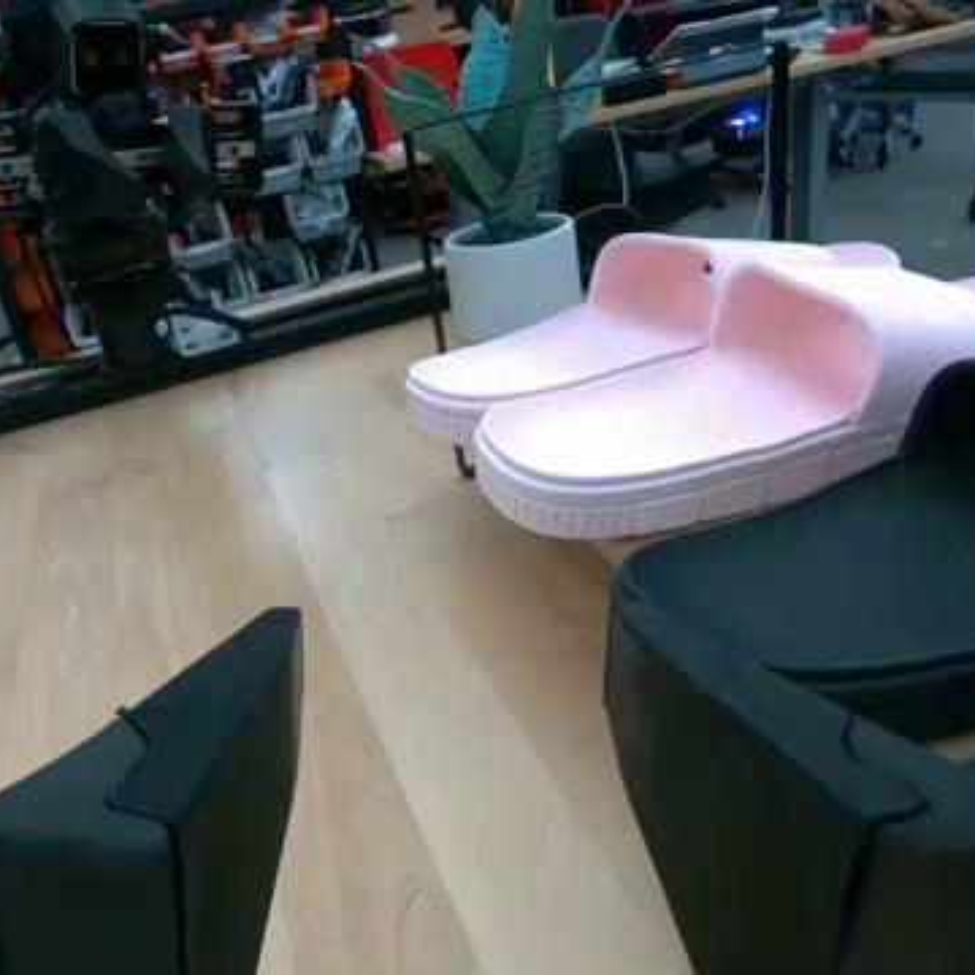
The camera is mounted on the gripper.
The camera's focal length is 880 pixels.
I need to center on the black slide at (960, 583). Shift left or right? right
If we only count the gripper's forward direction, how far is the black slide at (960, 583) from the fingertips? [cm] around 10.5 centimeters
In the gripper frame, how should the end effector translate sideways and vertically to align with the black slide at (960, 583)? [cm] 14.1 centimeters to the right, 4.4 centimeters down
